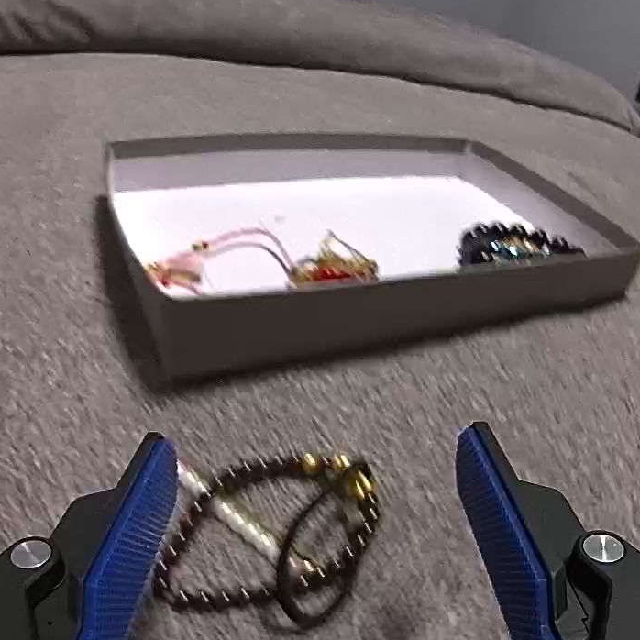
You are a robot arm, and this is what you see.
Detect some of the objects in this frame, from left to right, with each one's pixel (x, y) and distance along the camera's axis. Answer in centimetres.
- black hair tie: [287, 590]; 14.3 cm
- black beaded bracelet: [339, 475]; 18.2 cm
- black beaded bracelet: [492, 243]; 32.6 cm

